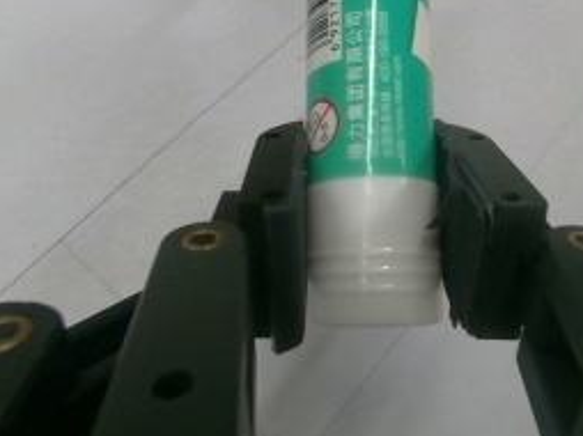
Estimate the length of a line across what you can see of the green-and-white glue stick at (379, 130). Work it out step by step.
Real size ≈ 2.6 cm
Endpoints: (306, 133), (435, 129)
Size in the image = √((435 - 306)² + (133 - 129)²) = 129 px
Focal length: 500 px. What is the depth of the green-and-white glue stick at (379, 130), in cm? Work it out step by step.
Depth = focal length × real size / size in the image = 500 × 2.6 / 129 = 10.1 cm
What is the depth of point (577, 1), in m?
0.19
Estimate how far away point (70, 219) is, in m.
0.14
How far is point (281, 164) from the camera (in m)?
0.09
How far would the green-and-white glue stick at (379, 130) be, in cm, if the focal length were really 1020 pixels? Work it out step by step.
Depth = focal length × real size / size in the image = 1020 × 2.6 / 129 = 20.6 cm
